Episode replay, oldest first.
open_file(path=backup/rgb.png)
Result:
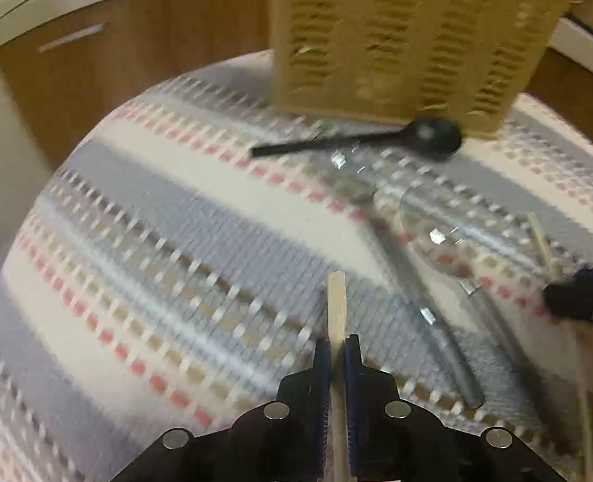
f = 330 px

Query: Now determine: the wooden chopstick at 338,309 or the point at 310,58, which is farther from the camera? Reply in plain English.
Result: Between the wooden chopstick at 338,309 and the point at 310,58, the object deeper in the scene is the point at 310,58.
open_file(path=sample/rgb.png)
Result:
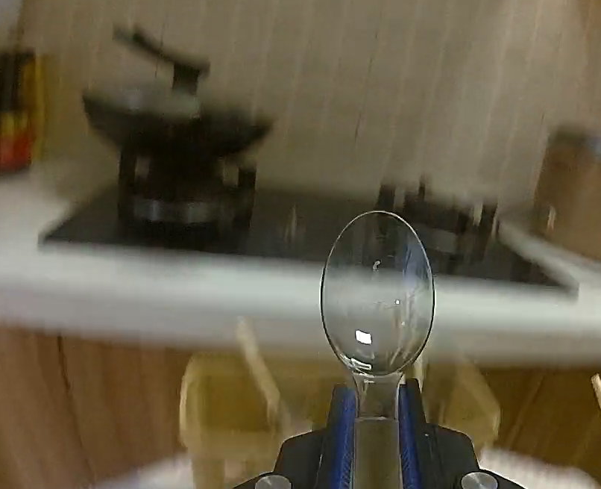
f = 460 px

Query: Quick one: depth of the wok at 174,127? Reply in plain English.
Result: The estimated depth of the wok at 174,127 from the camera is 56.3 cm.
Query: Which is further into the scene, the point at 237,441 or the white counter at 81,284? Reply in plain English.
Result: Ranking the point at 237,441 and the white counter at 81,284 by depth, the farther comes out as the white counter at 81,284.
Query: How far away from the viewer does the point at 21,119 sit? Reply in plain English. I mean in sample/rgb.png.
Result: In camera coordinates, the point at 21,119 has a depth of 76.0 cm.
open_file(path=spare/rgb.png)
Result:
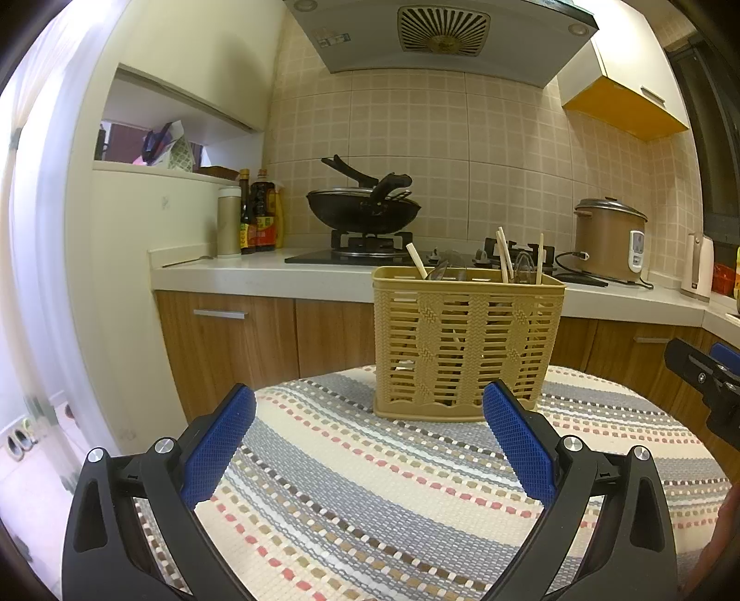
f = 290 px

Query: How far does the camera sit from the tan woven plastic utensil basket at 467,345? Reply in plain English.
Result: The image puts the tan woven plastic utensil basket at 467,345 at a depth of 24.7 cm.
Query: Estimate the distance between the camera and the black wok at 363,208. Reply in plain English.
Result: The camera is separated from the black wok at 363,208 by 63.4 cm.
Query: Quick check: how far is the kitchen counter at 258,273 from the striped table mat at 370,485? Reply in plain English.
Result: Between the kitchen counter at 258,273 and the striped table mat at 370,485, the distance is 42.0 cm.
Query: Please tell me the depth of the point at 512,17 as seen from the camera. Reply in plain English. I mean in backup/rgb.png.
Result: The distance between the lens and the point at 512,17 is 13.6 cm.
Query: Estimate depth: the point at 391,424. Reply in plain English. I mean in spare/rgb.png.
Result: From the lens, the point at 391,424 is about 27.5 cm away.
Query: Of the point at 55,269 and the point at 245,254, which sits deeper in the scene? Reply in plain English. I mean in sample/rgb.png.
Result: Ranking the point at 55,269 and the point at 245,254 by depth, the farther comes out as the point at 245,254.
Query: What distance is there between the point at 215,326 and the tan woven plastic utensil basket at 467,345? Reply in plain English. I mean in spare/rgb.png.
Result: The estimated distance from the tan woven plastic utensil basket at 467,345 to the point at 215,326 is 53.3 cm.
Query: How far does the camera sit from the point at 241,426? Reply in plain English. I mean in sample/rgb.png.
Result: Measured from the camera, the point at 241,426 is 28.7 cm away.
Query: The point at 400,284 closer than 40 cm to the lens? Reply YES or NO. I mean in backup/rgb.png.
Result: YES
